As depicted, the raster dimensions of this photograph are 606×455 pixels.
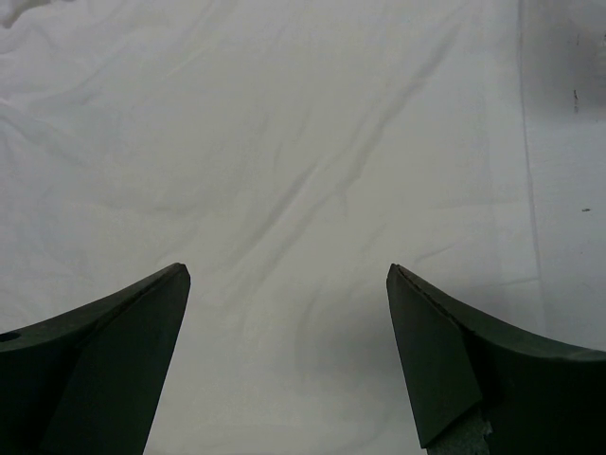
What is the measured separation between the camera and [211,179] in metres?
0.319

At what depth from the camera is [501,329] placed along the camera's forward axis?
0.279 feet

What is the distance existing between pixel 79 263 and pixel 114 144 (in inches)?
4.94

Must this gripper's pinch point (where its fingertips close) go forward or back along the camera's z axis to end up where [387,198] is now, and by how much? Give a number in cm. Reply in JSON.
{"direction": "forward", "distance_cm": 12.0}

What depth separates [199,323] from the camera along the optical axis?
324 millimetres

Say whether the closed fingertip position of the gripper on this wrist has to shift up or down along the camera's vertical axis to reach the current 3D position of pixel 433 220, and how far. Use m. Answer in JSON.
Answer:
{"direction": "up", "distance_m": 0.026}

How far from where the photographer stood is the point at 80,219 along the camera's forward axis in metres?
0.371

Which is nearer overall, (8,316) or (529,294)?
(529,294)

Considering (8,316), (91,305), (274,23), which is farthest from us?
(8,316)

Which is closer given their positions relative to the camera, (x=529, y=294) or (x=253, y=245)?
(x=529, y=294)

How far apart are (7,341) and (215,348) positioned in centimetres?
26.0

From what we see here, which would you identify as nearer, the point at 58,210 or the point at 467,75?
the point at 467,75

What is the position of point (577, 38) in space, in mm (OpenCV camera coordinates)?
(172, -122, 231)

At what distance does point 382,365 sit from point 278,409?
0.311ft

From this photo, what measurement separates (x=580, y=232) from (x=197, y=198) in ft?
0.935

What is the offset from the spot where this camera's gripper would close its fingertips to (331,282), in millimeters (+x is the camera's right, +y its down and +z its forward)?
(28, 21, 135)

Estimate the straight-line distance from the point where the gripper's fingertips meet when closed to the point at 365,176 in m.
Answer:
0.148

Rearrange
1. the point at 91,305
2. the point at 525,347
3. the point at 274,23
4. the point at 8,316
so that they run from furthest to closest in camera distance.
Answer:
the point at 8,316
the point at 274,23
the point at 91,305
the point at 525,347

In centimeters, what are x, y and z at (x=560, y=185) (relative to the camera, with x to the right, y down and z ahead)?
(16.4, -3.1, 23.5)

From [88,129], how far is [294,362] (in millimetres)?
301

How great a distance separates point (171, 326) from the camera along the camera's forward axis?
0.132m

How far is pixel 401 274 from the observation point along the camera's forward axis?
136 millimetres

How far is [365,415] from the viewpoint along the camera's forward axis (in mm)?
277

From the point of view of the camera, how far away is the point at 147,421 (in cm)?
11.2

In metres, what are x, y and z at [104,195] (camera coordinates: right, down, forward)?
(-0.194, -0.036, 0.359)

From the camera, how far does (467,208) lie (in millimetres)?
253

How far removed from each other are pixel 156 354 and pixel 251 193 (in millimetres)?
201
